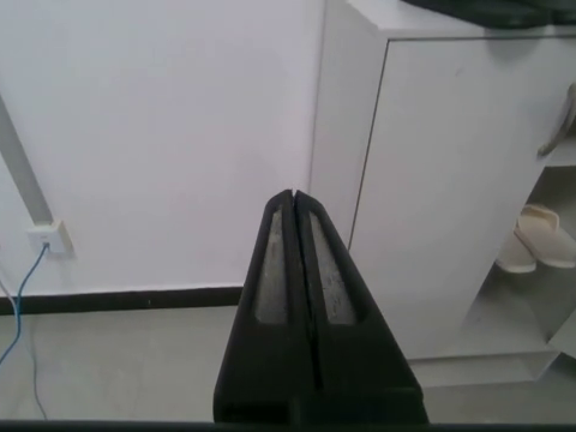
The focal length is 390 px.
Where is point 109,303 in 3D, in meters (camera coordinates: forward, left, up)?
(1.020, 0.487, -0.237)

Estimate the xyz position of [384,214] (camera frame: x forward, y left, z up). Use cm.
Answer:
(58.5, -14.0, 0.2)

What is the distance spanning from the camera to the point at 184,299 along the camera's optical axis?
41.40 inches

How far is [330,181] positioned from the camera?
68.6cm

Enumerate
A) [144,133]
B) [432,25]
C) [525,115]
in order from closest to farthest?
[432,25] → [525,115] → [144,133]

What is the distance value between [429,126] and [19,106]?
0.713 meters

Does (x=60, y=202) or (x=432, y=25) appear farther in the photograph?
(x=60, y=202)

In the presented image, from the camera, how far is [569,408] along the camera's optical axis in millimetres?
991

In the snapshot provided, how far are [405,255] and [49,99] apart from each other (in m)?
0.698

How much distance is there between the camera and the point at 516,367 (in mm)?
1036

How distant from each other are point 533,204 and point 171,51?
852mm

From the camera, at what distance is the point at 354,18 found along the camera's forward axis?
0.509m

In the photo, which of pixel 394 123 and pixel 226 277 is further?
pixel 226 277

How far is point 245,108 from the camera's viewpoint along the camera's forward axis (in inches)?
30.25

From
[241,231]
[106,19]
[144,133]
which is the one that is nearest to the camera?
[106,19]

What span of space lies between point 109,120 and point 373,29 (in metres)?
0.534

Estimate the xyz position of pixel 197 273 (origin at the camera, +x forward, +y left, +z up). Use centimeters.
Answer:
(101.5, 24.3, -15.1)

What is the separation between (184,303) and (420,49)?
87.1 cm

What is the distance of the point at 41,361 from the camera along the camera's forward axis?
0.928 metres

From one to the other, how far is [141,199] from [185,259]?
208 millimetres

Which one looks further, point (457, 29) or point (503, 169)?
point (503, 169)

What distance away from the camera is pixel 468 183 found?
0.577 m

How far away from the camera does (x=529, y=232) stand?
856mm
